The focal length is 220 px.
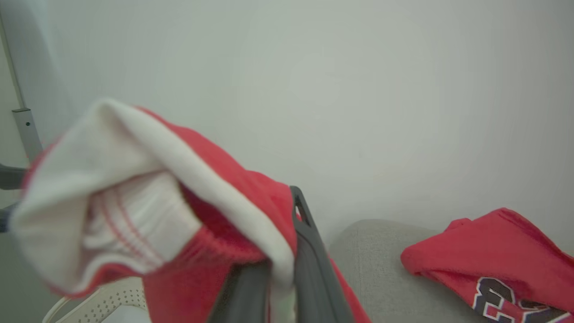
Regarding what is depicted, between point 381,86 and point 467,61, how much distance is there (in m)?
0.166

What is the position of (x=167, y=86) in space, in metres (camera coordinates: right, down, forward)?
(-0.350, -0.277, 0.644)

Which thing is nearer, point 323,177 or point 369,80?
point 369,80

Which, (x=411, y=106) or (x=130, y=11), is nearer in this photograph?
(x=411, y=106)

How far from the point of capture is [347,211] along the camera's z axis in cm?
62.2

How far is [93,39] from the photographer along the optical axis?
661 mm

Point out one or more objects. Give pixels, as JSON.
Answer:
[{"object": "jersey", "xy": [497, 264]}]

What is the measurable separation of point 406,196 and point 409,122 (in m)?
0.188

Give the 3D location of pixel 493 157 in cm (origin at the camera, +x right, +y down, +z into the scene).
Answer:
(46.3, -5.0, 46.3)

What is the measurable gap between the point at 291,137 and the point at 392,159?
0.262 metres

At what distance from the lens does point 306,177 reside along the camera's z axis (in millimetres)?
619

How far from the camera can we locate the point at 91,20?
63.8 cm

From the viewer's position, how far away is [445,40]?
1.362 feet

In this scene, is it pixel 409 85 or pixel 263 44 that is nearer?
pixel 409 85

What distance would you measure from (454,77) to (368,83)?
0.559ft

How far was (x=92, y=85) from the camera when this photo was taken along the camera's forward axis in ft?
2.401

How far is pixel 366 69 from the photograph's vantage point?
0.477m

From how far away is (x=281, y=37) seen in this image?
0.504 metres
